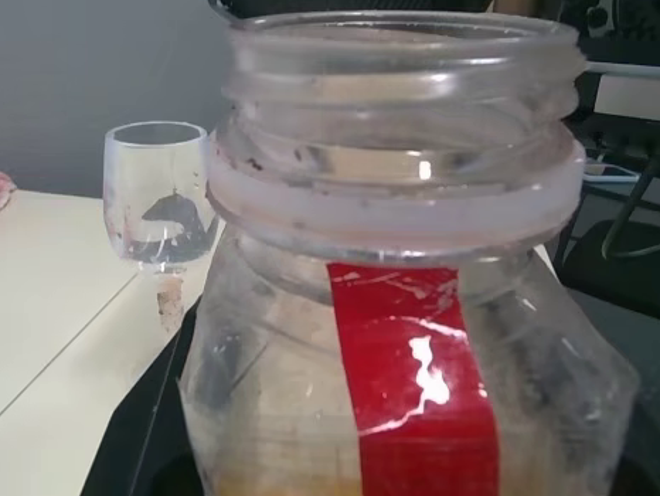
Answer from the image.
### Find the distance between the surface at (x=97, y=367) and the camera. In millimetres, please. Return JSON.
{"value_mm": 406}

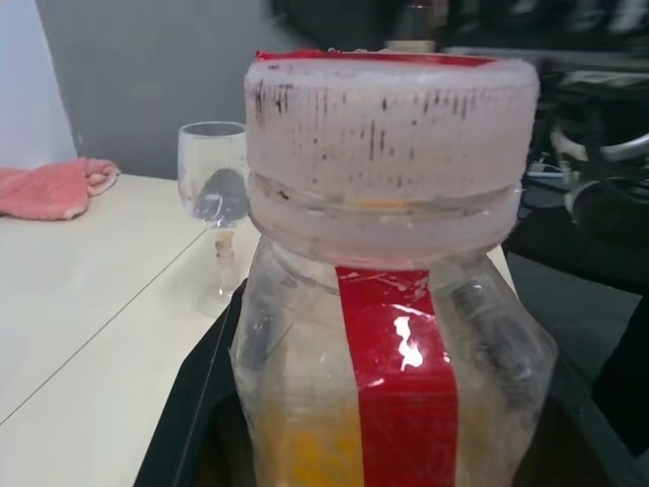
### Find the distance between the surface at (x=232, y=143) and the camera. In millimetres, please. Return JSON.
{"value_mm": 299}

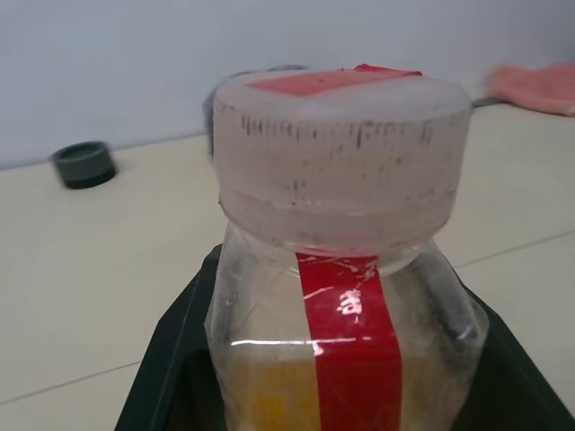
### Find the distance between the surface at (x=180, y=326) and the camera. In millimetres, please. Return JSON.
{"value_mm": 65}

